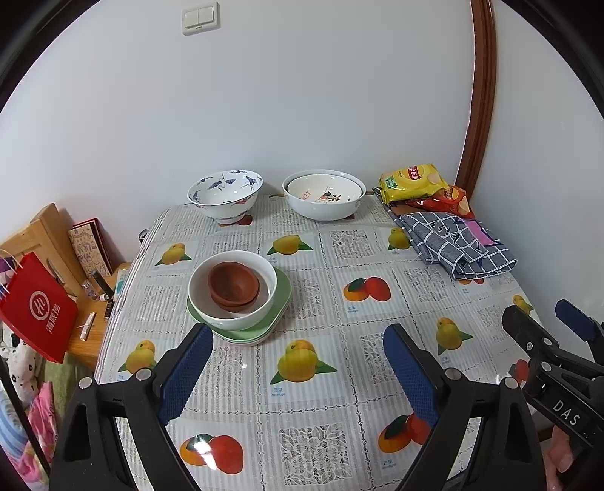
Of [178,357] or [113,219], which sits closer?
[178,357]

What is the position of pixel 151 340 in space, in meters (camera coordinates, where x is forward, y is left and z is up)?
(0.302, 0.233, -0.123)

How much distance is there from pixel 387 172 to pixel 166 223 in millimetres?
639

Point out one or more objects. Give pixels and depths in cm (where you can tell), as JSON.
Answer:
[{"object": "folded grey checked cloth", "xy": [457, 241]}, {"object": "red paper bag", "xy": [38, 306]}, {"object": "white bowl", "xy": [217, 318], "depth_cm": 26.0}, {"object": "wooden side table", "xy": [93, 338]}, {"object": "blue-patterned bowl", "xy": [224, 198]}]

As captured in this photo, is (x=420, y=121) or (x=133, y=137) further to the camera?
(x=420, y=121)

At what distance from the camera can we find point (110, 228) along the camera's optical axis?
59.7 centimetres

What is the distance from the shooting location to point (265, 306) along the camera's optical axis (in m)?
0.28

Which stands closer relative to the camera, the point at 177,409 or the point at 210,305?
the point at 177,409

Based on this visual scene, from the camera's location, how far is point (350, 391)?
0.852ft

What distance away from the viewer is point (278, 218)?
532 mm

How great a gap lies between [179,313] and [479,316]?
532mm

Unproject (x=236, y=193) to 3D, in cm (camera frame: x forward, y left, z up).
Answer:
(56.8, 16.0, 18.0)

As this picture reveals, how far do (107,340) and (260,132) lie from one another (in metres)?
0.57

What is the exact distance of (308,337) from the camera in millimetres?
320

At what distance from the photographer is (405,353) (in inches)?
3.50

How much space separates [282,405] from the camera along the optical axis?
24.8 centimetres

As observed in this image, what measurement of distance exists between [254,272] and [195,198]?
0.972ft

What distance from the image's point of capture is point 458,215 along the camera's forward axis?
500 millimetres
